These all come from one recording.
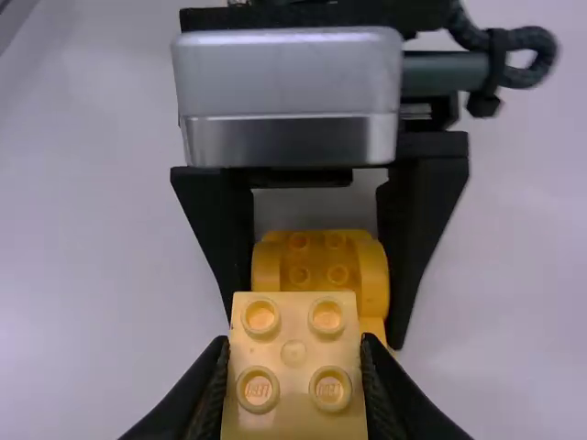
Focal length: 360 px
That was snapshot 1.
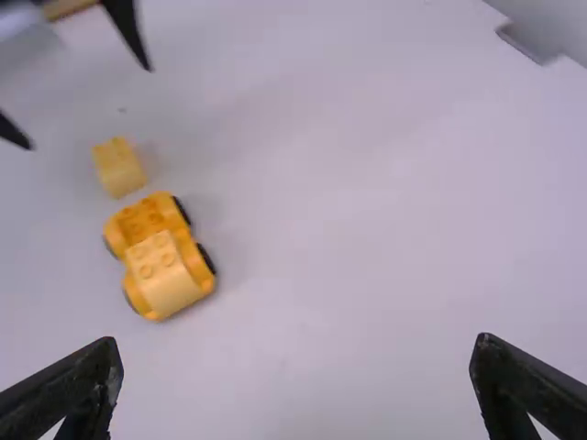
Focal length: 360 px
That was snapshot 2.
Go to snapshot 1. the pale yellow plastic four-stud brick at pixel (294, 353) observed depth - 8.8cm
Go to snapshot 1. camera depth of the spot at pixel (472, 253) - 18.1cm
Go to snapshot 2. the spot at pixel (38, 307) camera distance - 27.3cm
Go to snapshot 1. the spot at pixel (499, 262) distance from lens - 17.8cm
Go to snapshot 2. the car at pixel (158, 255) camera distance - 24.1cm
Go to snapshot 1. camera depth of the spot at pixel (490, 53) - 11.1cm
